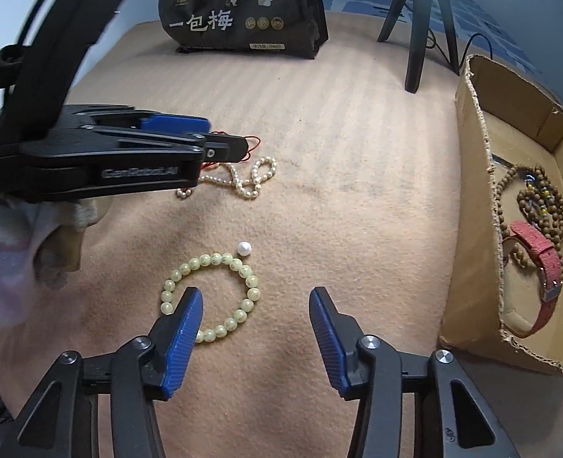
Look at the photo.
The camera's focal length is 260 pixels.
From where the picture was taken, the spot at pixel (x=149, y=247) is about 0.170m away.
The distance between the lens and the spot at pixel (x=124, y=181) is 0.089m.
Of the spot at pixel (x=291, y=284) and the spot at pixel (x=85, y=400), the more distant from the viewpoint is the spot at pixel (x=291, y=284).
